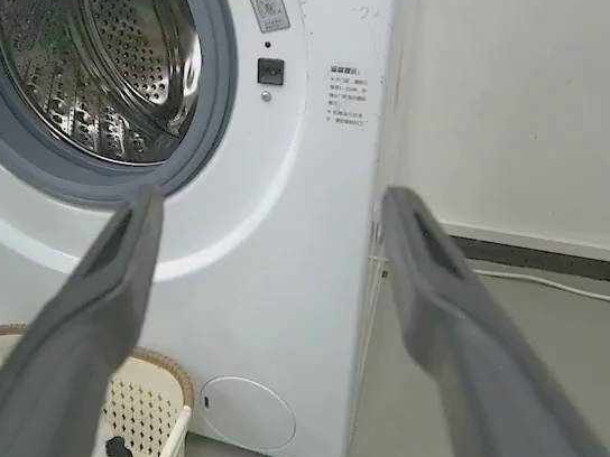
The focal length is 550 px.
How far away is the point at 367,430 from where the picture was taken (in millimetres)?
743

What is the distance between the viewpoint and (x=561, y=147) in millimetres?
931

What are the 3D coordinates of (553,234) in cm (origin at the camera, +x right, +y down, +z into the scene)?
(43.3, 0.8, 100.9)

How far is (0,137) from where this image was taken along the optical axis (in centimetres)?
56.1

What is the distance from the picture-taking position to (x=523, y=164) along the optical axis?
959mm

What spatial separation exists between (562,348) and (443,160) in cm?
34.9

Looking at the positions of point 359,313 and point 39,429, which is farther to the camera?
point 359,313

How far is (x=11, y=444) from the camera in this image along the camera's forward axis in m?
0.064

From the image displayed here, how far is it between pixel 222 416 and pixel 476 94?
63.7 cm

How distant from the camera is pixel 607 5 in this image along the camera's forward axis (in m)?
0.811

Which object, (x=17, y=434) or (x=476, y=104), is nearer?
(x=17, y=434)

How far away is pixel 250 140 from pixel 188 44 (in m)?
0.412

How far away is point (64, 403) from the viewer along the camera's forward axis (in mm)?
71

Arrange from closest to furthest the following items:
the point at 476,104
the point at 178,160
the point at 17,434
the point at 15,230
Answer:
the point at 17,434
the point at 178,160
the point at 15,230
the point at 476,104

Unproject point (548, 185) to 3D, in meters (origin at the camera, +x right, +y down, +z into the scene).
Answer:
(0.412, -0.076, 0.967)

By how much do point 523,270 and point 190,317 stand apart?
689mm

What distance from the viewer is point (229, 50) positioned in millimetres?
451

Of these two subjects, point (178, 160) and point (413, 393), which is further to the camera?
point (413, 393)

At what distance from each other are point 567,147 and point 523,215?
14.2 centimetres

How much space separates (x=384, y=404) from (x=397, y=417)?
0.025m

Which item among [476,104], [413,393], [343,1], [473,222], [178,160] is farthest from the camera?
[473,222]

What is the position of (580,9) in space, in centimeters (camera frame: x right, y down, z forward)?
(41.0, -32.8, 82.1)

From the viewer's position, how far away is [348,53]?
1.337 ft
